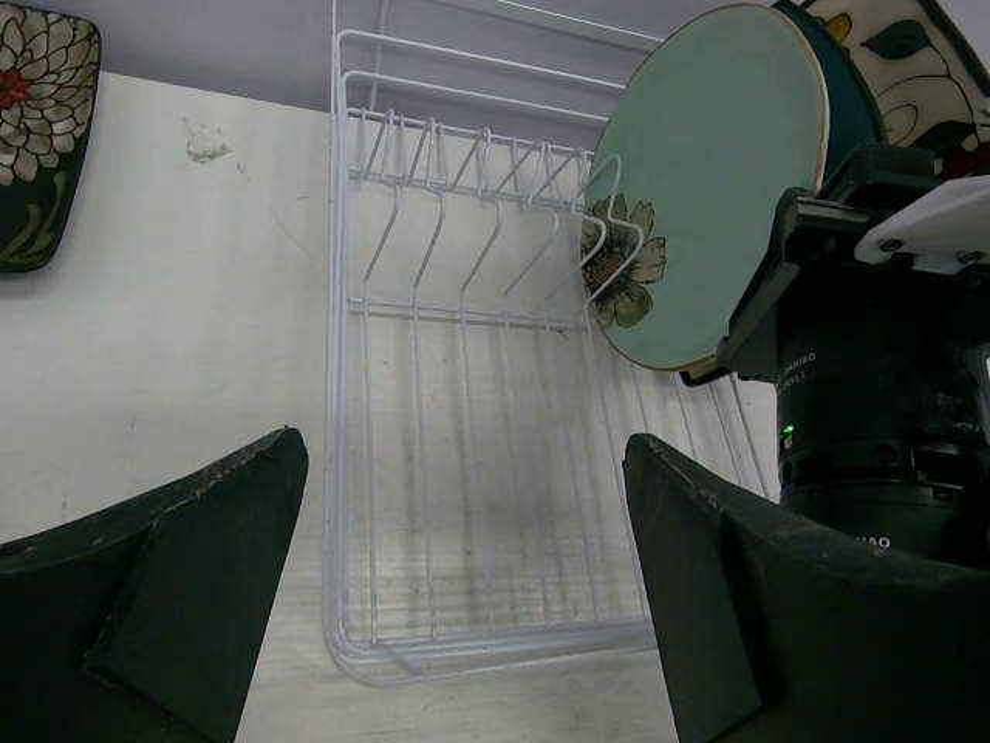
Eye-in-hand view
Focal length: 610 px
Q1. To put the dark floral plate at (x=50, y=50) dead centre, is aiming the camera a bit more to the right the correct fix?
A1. no

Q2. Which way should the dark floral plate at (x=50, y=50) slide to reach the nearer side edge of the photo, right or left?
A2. left

